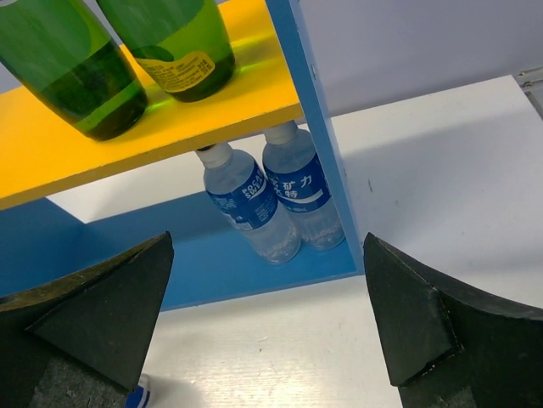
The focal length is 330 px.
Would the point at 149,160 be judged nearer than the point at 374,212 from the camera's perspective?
Yes

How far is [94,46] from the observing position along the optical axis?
8.59 inches

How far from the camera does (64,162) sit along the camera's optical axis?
10.49 inches

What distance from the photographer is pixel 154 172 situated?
674mm

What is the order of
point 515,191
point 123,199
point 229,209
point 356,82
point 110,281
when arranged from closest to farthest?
1. point 110,281
2. point 229,209
3. point 515,191
4. point 356,82
5. point 123,199

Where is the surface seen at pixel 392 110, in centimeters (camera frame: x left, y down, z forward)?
(-19.2, -15.4, 56.1)

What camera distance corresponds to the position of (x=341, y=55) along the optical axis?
521 mm

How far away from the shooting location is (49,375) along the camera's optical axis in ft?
0.237

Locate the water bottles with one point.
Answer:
(254,208)

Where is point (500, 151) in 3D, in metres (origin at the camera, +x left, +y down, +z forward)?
(-0.304, -0.069, 0.453)

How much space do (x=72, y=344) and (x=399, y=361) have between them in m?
0.092

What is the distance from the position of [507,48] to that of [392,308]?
575mm

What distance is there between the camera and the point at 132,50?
222mm

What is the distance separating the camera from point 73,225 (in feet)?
2.017

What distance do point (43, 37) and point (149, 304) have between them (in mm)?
184

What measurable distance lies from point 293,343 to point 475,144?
1.219ft

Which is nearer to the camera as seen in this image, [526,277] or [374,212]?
[526,277]

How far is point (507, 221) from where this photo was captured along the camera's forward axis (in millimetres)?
397
